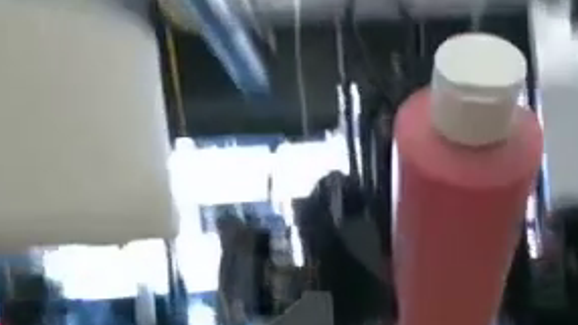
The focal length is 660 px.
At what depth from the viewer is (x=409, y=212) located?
0.219 meters

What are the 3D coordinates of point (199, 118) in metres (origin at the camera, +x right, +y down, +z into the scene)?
(-0.547, -0.275, 4.428)

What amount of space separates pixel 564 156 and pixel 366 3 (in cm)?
162.2

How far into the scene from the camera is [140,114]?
594mm

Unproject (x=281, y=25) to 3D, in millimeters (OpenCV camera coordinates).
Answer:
(-21, -889, 4449)

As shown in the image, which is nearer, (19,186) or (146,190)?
(19,186)

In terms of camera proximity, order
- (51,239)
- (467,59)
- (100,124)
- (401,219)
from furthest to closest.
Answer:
1. (100,124)
2. (51,239)
3. (401,219)
4. (467,59)

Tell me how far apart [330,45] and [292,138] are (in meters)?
0.666

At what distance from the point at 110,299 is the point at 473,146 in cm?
415.7

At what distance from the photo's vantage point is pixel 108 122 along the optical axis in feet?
1.843

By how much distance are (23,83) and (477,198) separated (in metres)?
0.421

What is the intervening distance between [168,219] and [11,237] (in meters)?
0.125

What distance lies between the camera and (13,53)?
0.532 metres

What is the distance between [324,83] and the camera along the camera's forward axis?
4354 millimetres

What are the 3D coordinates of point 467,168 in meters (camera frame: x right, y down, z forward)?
(0.054, 0.002, 0.192)

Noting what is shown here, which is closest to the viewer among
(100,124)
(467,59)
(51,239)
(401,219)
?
(467,59)

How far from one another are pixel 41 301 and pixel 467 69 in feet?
1.610

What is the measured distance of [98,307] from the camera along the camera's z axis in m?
4.111

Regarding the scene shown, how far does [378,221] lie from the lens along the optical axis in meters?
0.364

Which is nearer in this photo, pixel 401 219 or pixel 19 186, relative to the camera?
pixel 401 219

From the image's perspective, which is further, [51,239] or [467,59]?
[51,239]

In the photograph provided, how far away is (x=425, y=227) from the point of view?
8.55 inches

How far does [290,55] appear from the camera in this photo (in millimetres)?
4419
